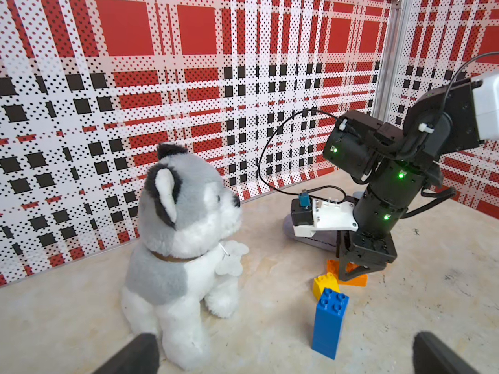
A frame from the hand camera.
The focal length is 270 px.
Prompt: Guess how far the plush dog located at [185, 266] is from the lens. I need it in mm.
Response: That's 307 millimetres.

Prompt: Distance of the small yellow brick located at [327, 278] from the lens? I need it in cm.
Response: Depth: 40.9 centimetres.

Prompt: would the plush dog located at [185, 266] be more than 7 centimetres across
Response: yep

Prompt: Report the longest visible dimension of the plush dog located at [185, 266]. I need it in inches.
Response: Around 8.8 inches, longest side.

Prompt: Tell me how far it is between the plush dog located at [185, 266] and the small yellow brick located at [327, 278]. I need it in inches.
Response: It's about 8.3 inches.

